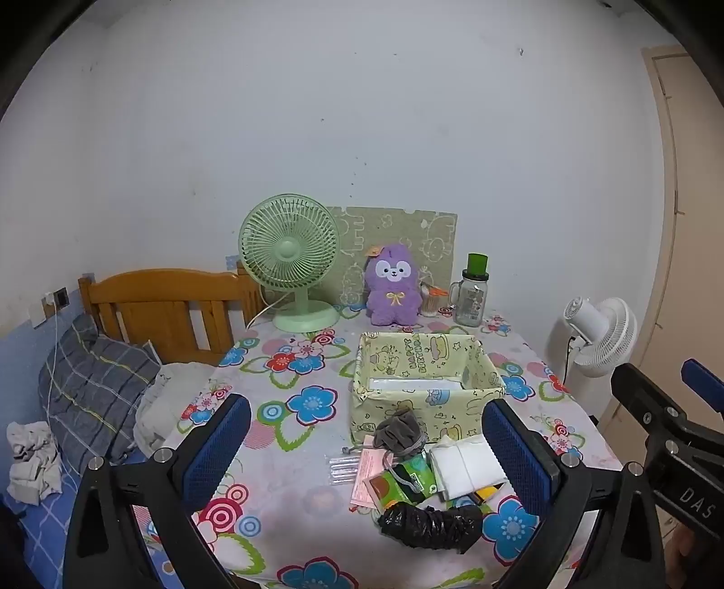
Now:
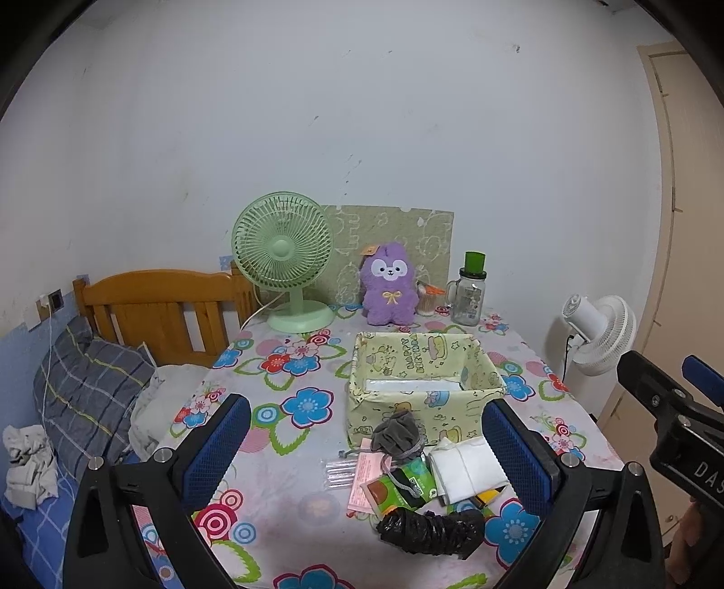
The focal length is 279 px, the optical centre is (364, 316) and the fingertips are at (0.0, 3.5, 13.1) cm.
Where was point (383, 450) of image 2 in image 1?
[385, 446]
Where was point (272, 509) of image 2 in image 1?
[277, 503]
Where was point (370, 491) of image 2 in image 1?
[372, 486]
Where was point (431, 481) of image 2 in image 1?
[431, 477]
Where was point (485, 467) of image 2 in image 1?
[484, 464]
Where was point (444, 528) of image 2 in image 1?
[443, 523]
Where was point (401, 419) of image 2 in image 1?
[403, 417]
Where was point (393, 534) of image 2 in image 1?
[394, 528]
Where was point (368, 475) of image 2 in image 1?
[370, 471]
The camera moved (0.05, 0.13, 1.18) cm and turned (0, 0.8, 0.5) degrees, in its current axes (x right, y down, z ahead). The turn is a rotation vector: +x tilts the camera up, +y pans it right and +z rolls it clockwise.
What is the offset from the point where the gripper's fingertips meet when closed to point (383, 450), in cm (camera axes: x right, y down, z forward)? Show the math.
Same point in image 1: (385, 446)
Lens distortion: small
With the camera's turn undone = (385, 446) rotated by (0, -0.8, -0.5) degrees = (382, 446)
Disparity in y = 446 - 450 = -4 px, too small to triangulate
Estimated depth: about 29.6 cm
Right of the camera: about 2.1 cm
Down from the camera: about 15.4 cm
From the fingertips = (right, down, depth) - fingertips = (2.1, 15.4, 29.6) - (0.0, 3.5, 13.1) = (2.1, 11.9, 16.5) cm
If I closed now, would that point be between the fingertips? no
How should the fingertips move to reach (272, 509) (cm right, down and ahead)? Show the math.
Same point in image 1: (277, 503)
Lens distortion: too large to triangulate
Estimated depth: about 24.5 cm
Right of the camera: about -10.4 cm
Down from the camera: about 21.7 cm
From the fingertips = (right, down, depth) - fingertips = (-10.4, 21.7, 24.5) - (0.0, 3.5, 13.1) = (-10.4, 18.2, 11.4) cm
If I closed now, would that point be between the fingertips? no
